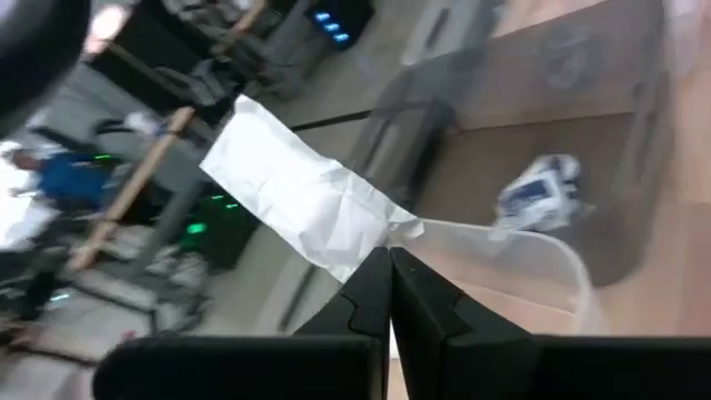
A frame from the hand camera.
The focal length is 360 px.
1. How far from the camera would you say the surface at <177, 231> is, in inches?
90 inches
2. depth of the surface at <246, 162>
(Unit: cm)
15 centimetres
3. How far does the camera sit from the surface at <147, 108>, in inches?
105 inches
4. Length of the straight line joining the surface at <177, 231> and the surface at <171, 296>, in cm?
47 centimetres
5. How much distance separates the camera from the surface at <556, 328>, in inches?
8 inches
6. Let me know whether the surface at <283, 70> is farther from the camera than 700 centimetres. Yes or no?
No
